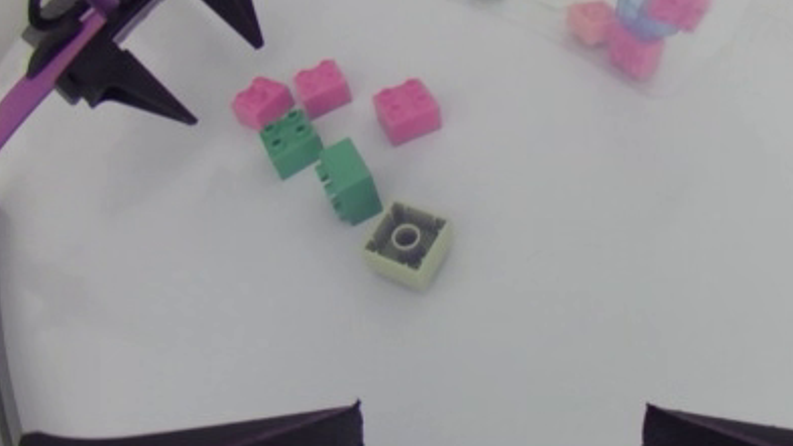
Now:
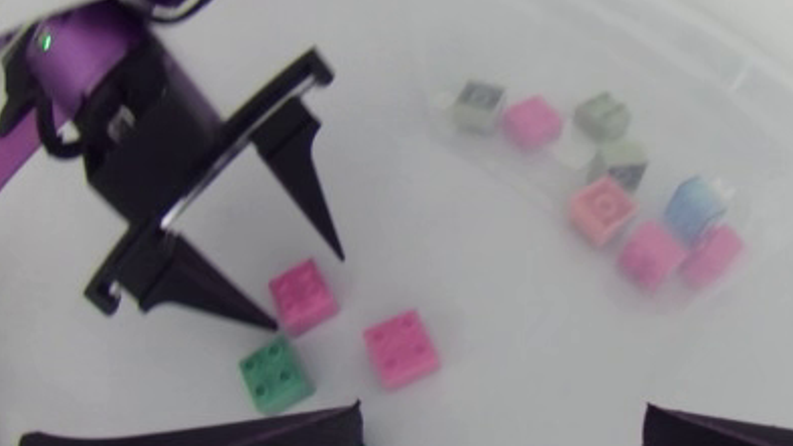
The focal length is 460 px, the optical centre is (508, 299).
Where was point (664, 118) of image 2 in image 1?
out of view
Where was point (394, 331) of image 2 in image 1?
[399, 93]
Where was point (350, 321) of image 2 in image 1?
[361, 106]
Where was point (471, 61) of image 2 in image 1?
out of view
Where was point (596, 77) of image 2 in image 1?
out of view
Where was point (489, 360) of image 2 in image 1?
[484, 121]
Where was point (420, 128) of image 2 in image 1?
out of view
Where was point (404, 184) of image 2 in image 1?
[411, 22]
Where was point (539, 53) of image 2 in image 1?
out of view
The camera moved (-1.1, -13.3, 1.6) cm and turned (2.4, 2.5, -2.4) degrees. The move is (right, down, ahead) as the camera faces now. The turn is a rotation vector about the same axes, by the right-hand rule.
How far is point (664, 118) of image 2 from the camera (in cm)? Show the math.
Match in image 1: out of view, so can't triangulate
Depth by eye ≈ 17.0 cm
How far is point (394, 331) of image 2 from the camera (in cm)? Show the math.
Match in image 1: (399, 93)
Lens distortion: too large to triangulate
Depth by eye ≈ 23.6 cm
